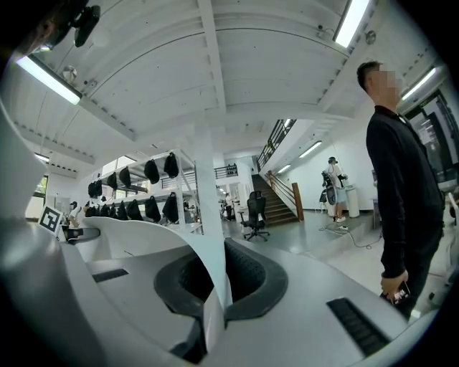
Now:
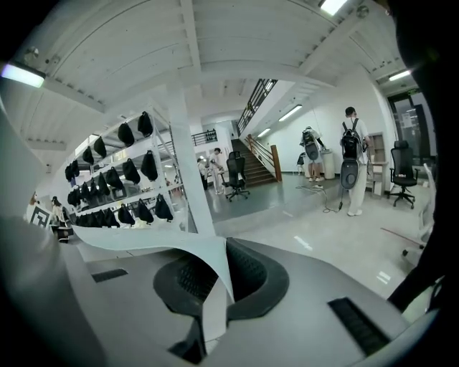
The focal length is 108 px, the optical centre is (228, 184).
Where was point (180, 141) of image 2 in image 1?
[203, 182]
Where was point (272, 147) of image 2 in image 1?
[294, 185]
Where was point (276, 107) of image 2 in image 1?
[296, 144]
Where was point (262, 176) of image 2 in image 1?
[283, 215]
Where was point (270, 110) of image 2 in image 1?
[290, 148]
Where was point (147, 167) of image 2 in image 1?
[169, 209]
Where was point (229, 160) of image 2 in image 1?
[250, 199]
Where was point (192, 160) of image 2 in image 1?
[213, 201]
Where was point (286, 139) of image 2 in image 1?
[307, 175]
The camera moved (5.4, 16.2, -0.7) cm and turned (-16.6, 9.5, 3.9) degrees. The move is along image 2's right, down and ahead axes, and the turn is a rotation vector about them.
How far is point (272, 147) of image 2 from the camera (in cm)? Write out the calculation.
Same point in image 1: (294, 185)
Lens distortion: too large to triangulate
Depth by eye ≈ 333.6 cm
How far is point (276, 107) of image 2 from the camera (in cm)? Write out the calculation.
Same point in image 1: (296, 144)
Lens distortion: too large to triangulate
Depth by eye ≈ 274.3 cm
